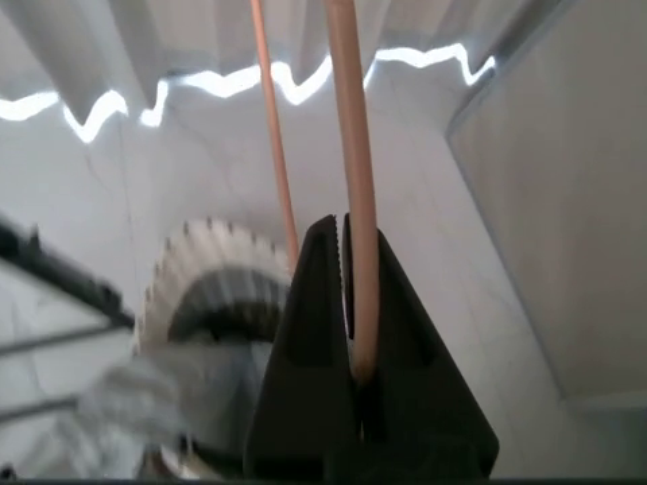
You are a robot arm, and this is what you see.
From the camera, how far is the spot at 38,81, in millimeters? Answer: 1084
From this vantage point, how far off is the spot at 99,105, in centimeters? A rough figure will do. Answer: 114
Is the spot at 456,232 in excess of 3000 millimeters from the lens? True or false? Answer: False.
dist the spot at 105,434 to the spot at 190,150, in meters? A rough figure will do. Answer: 0.86
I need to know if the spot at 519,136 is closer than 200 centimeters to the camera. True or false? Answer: True.
